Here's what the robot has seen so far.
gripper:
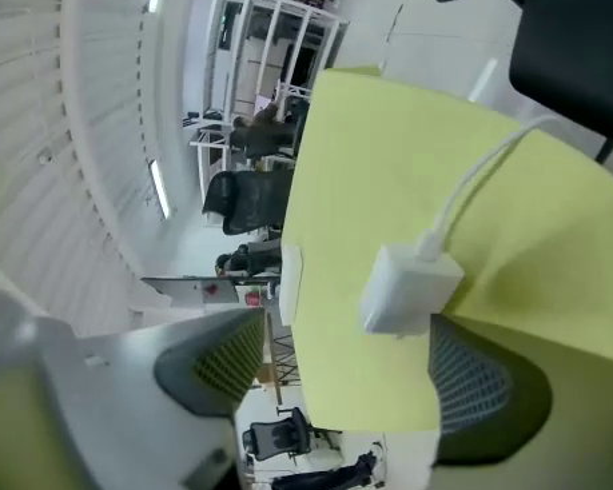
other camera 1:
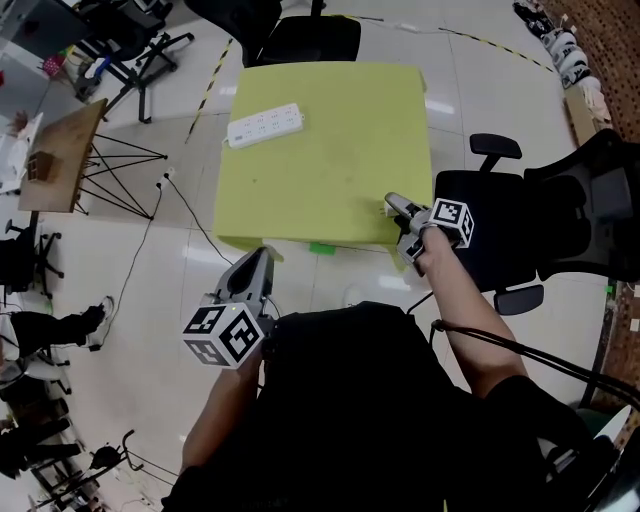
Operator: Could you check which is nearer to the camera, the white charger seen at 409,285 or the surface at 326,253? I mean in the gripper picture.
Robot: white charger seen at 409,285
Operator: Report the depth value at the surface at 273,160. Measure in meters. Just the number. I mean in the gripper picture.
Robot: 3.41
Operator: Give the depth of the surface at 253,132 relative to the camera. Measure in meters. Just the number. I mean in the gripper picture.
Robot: 1.73
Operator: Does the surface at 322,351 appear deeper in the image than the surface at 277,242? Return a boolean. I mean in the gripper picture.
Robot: false
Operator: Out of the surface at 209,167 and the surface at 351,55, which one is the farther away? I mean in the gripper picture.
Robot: surface at 209,167
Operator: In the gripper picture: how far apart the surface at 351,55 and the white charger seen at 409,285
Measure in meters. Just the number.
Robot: 2.74
